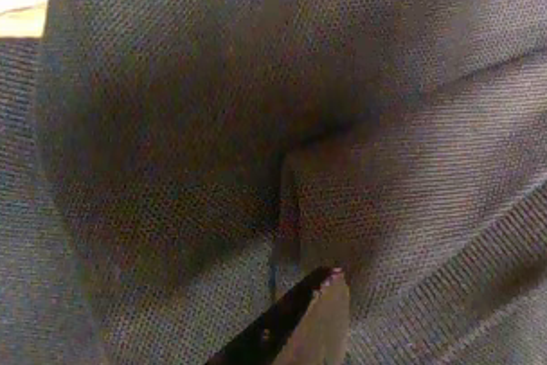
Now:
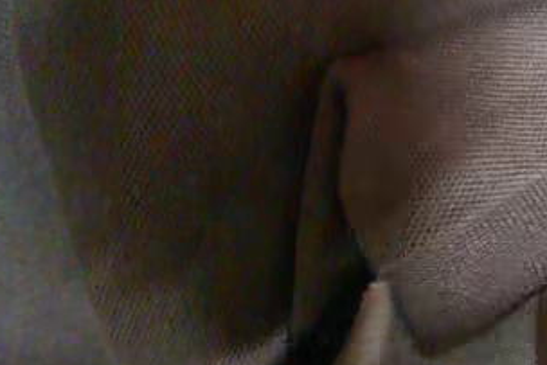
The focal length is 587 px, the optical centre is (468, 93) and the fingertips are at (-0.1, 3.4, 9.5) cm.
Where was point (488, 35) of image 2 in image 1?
[420, 124]
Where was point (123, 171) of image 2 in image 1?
[128, 244]
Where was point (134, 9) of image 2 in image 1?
[131, 116]
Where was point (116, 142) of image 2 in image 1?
[122, 220]
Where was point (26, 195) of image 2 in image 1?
[48, 273]
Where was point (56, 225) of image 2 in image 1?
[76, 295]
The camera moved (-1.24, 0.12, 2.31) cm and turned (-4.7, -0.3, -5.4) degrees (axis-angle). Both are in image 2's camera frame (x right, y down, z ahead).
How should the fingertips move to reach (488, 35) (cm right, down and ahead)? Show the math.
In image 1: (420, 124)
Lens distortion: small
With the camera's turn undone = (420, 124) rotated by (4.7, 0.3, 5.4) degrees = (423, 71)
Disparity in x = 423 - 488 = -65 px
Pixels from centre = 423 - 468 = -45 px
Depth = (focal length × move right - pixels from centre × move ahead) / disparity = (587 × (-1.24) - (-45) × 2.31) / (-65) = (-727.88 - (-103.95)) / (-65) = -623.93 / (-65) = 9.6 cm
Right of the camera = (x - centre x) × depth / focal length = (488 - 468) × 9.6 / 587 = 0.3 cm
Down from the camera = (y - centre y) × depth / focal length = (35 - 93) × 9.6 / 587 = -0.9 cm
From the fingertips = (right, down, depth) - fingertips = (0.3, -0.9, 9.6) - (-0.1, 3.4, 9.5) = (0.4, -4.3, 0.1) cm
Between the fingers? no
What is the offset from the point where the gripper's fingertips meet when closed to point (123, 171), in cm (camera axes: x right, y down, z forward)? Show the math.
In image 1: (128, 244)
Lens distortion: small
With the camera's turn undone = (128, 244) rotated by (4.7, 0.3, 5.4) degrees = (127, 162)
Disparity in y = 162 - 171 = -9 px, too small to triangulate
Depth by eye ≈ 10.1 cm
Right of the camera = (x - centre x) × depth / focal length = (123 - 468) × 10.1 / 587 = -5.9 cm
Down from the camera = (y - centre y) × depth / focal length = (171 - 93) × 10.1 / 587 = 1.3 cm
From the fingertips = (right, down, depth) - fingertips = (-5.9, 1.3, 10.1) - (-0.1, 3.4, 9.5) = (-5.8, -2.1, 0.6) cm
Between the fingers? no
